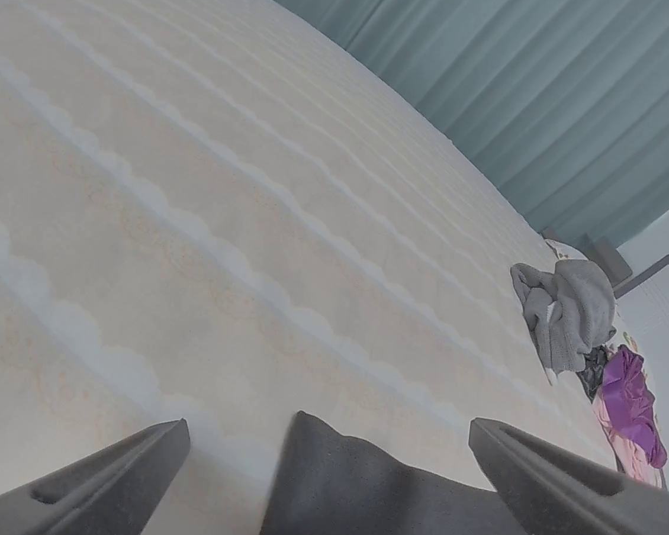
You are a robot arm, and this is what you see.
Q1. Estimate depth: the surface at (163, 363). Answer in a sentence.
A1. From the viewpoint of this photo, the surface at (163, 363) is 10.6 cm away.

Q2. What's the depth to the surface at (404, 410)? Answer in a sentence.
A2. The camera sees the surface at (404, 410) at a depth of 16.4 cm.

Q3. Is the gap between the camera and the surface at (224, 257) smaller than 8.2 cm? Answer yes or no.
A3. no

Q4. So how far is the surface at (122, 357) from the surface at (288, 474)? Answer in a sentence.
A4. Measured point to point, the surface at (122, 357) and the surface at (288, 474) are 7.8 cm apart.

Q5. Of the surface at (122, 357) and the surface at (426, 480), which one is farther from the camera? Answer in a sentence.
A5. In terms of distance to the camera, between the surface at (426, 480) and the surface at (122, 357) the larger belongs to the surface at (426, 480).

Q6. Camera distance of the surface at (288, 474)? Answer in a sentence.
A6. The photo places the surface at (288, 474) at a depth of 10.4 cm.

